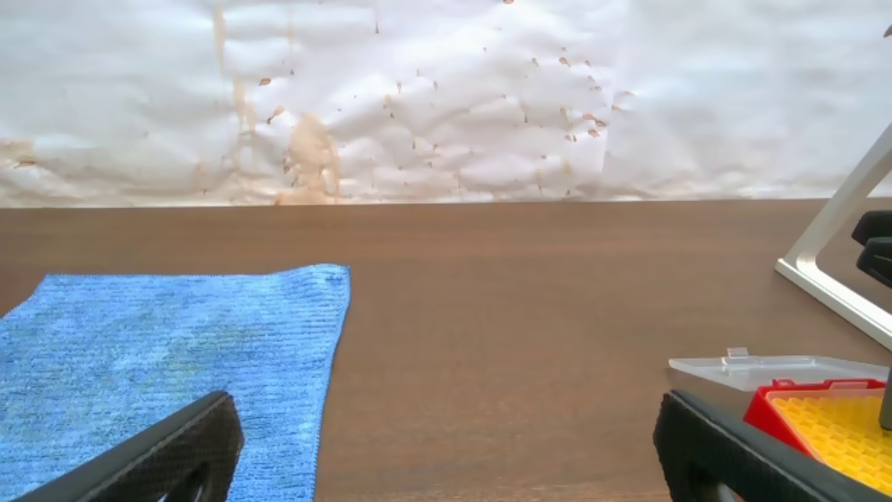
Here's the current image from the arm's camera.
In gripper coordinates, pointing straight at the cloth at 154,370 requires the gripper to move down.
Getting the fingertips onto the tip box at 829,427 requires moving 20 centimeters to the right, 11 centimeters down and 11 centimeters forward.
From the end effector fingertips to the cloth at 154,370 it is 33 centimeters.
